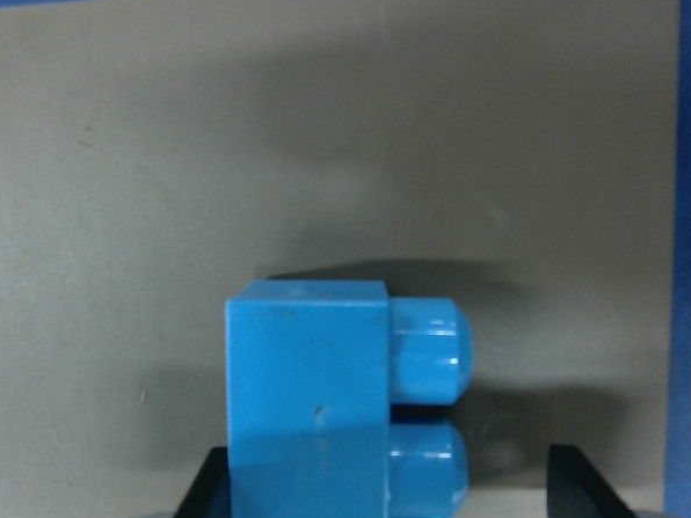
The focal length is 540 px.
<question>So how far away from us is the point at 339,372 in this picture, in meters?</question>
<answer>0.120</answer>
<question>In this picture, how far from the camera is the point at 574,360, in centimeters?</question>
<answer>15.0</answer>
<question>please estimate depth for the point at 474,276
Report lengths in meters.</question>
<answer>0.150</answer>
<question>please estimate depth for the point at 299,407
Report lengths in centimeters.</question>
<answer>12.2</answer>
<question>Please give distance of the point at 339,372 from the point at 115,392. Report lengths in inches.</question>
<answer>3.3</answer>
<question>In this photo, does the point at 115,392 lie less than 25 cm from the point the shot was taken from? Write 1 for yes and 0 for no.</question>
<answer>1</answer>
